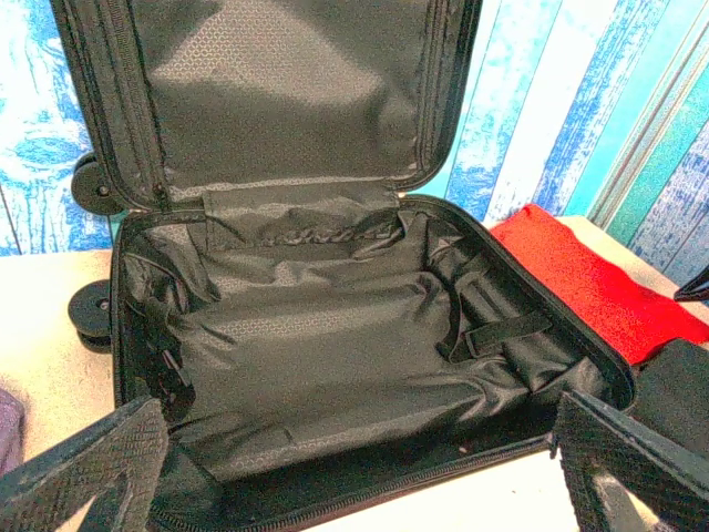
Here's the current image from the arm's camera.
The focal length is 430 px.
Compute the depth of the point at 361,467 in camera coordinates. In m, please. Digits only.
0.331
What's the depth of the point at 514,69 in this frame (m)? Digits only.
0.603
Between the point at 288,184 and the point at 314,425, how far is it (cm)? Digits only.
25.9
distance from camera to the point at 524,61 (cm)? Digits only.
60.2
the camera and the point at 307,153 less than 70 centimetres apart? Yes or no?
yes
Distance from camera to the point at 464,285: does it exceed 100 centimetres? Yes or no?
no
